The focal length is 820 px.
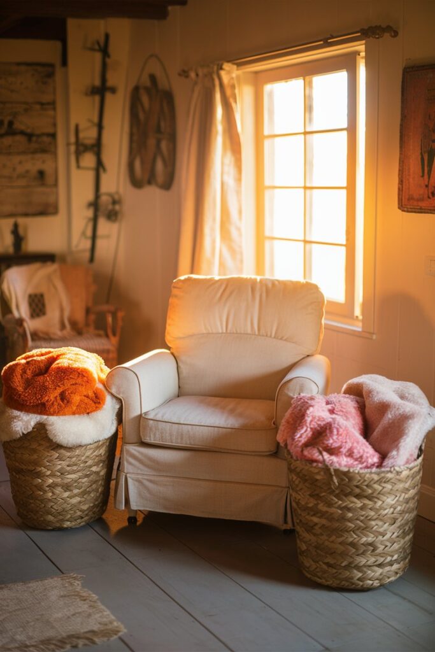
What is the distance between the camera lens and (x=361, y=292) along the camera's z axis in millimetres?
3934

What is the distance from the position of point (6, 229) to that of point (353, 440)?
3665mm

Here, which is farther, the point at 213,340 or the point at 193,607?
the point at 213,340

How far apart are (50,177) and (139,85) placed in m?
0.90

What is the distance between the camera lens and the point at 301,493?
9.05 feet

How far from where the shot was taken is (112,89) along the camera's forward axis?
220 inches

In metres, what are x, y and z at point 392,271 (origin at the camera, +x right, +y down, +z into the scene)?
(0.76, -0.24, 3.52)

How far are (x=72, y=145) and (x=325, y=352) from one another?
265cm

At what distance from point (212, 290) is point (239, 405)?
25.2 inches

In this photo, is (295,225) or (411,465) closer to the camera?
(411,465)

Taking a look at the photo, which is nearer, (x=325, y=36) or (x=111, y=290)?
(x=325, y=36)

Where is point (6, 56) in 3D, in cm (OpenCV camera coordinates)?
(-142, -181, 547)

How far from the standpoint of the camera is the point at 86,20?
551 cm

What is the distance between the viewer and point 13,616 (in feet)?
8.44

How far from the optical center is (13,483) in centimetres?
329

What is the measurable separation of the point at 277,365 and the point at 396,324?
1.79 ft

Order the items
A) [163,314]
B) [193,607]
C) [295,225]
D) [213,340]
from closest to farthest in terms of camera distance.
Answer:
[193,607] → [213,340] → [295,225] → [163,314]

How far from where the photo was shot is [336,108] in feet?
13.1

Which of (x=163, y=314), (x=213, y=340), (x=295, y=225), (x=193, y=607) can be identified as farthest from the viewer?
(x=163, y=314)

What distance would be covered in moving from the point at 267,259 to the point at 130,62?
186 centimetres

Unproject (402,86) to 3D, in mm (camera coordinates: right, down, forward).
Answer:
(761, -985, 3357)

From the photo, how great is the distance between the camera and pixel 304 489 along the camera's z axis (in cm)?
274

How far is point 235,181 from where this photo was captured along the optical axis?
451cm
